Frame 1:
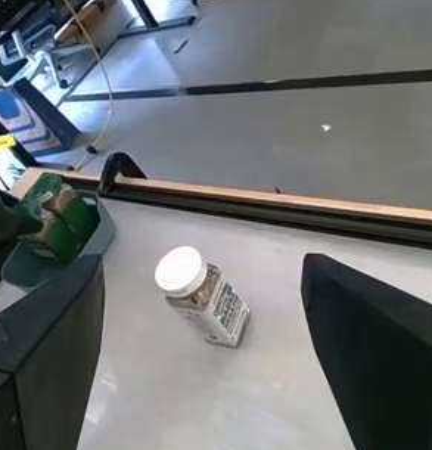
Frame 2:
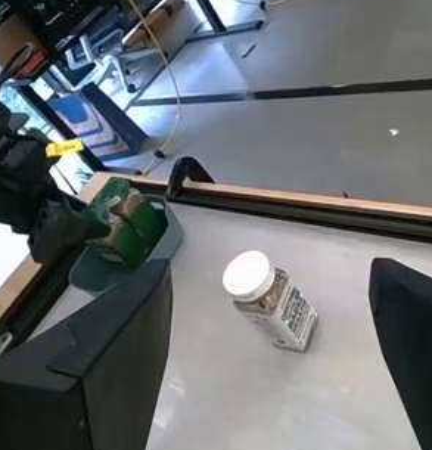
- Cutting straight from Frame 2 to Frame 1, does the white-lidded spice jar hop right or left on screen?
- left
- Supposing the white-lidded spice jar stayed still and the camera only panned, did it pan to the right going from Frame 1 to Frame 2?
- no
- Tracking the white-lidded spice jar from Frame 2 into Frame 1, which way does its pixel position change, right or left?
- left
